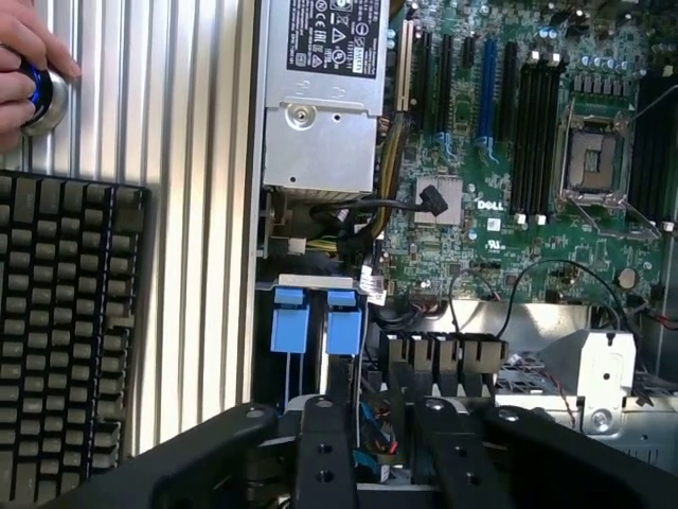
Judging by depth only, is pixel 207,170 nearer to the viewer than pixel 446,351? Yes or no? No.
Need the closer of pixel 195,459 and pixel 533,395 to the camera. Pixel 195,459.
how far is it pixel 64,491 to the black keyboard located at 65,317 ~15.6 centimeters.
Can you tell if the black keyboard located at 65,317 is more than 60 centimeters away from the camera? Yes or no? No.
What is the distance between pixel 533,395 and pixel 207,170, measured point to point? ~34.9 centimeters.
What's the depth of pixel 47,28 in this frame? ~34.3 centimeters.
